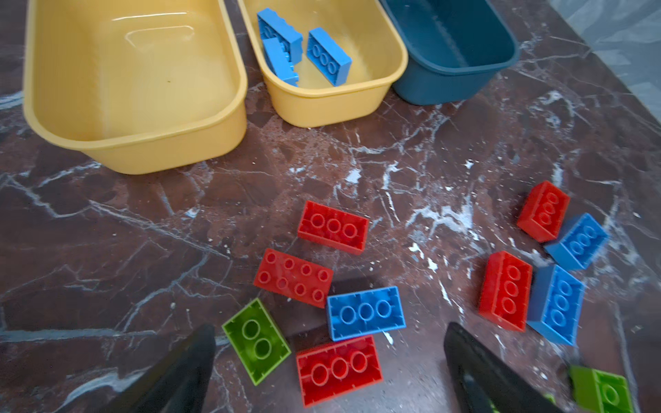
From the camera's view, which side of the gripper, right or left, is the same side the green brick seen at <255, 337> is on?
A. right B. left
B. left
To reach the red lego seen at <506, 288> starting at the blue brick seen at <363, 313>, which would be the wrong way to move in the image, right or left?
A. right B. left
B. left
From the camera's view, to catch the red lego seen at <506, 288> before it topples sideways into the blue brick seen at <363, 313>, put the support on its left or right side?
A. left B. right
A. left
To slide the yellow tub seen at <136, 79> toward the centre of the photo, which side of it should you push on, right or left?
A. right B. left
B. left
